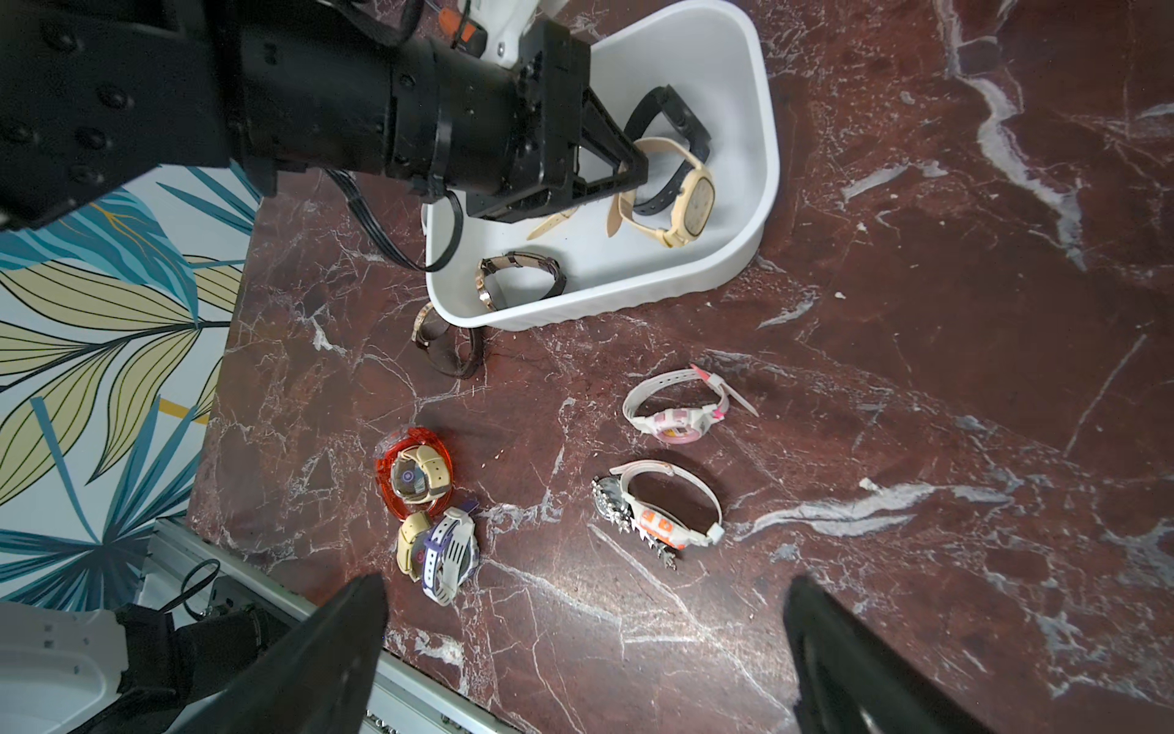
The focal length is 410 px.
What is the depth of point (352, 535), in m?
0.403
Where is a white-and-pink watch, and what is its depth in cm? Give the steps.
Position in the image: (679, 424)
Edges: (632, 424), (730, 386)
Apparent size = √((730 - 632)² + (424 - 386)²) = 105 px
Actual size ≈ 6.3 cm
Distance = focal length × actual size / apparent size = 410 × 6.3 / 105 = 24.6 cm
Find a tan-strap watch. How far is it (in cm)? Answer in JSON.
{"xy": [694, 200], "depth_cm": 24.5}
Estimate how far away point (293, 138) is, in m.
0.157
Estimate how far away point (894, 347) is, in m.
0.228
